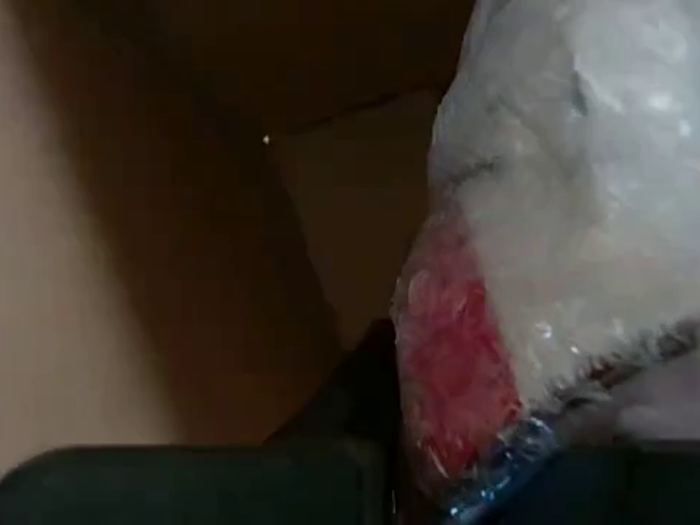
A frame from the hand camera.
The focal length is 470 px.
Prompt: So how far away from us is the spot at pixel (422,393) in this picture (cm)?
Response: 6.5

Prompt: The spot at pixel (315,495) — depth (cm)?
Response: 3.5

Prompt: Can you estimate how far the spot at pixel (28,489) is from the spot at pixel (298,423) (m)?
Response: 0.031

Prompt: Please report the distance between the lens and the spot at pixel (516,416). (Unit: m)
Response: 0.061

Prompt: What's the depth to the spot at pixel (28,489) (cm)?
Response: 3.6

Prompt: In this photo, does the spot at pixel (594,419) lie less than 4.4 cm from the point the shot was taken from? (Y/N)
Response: N

